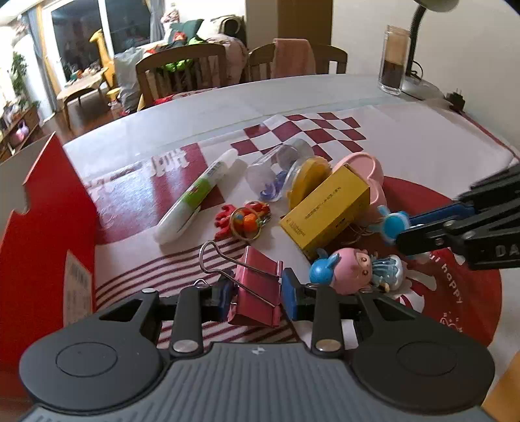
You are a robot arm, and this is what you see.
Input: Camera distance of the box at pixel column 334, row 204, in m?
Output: 0.169 m or so.
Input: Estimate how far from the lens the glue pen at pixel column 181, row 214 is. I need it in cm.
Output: 21.0 cm, roughly.
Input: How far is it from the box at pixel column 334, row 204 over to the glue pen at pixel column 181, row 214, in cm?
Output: roughly 13.0 cm
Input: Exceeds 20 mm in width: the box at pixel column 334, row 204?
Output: Yes.
